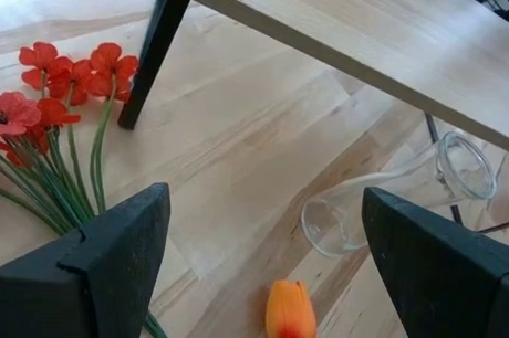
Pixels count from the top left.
Q1. If sunlight bounced off a mirror at the orange flower at (41, 57) and landed on the vase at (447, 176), which way in the frame would the reflected light travel, right or left?
(A) left (B) right
A1. B

Q2. If a curtain were drawn across the photo starting from the right edge, would the vase be hidden before the centre is?
(A) yes (B) no
A2. A

Q3. Pulling the orange flower at (41, 57) toward the side edge of the photo it's farthest from: left or right?
(A) right (B) left
A3. A

